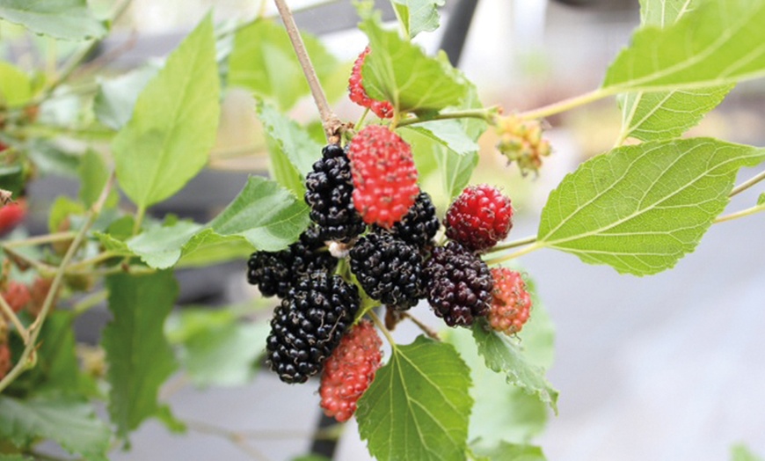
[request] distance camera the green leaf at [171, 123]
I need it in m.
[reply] Roughly 0.305 m.
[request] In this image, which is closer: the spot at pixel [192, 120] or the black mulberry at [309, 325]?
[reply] I'd say the black mulberry at [309, 325].
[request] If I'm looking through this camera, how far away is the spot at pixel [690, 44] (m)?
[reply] Somewhere near 0.192 m.
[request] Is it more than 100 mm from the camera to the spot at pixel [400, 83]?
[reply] Yes.
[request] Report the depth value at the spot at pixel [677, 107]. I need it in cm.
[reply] Its depth is about 24.6 cm.
